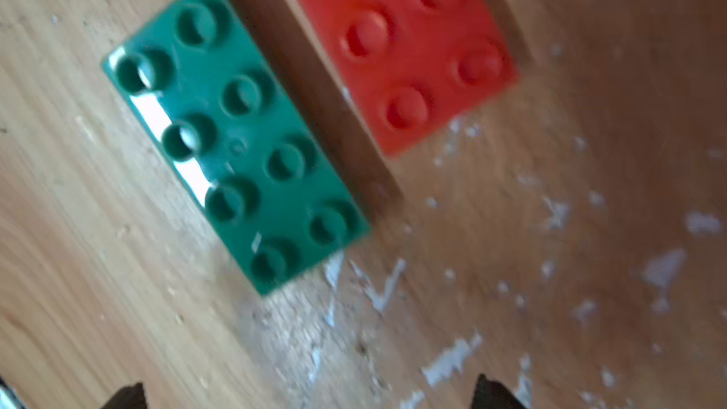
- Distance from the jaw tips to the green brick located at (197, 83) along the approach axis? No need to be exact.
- 1 in
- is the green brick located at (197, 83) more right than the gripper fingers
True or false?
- false
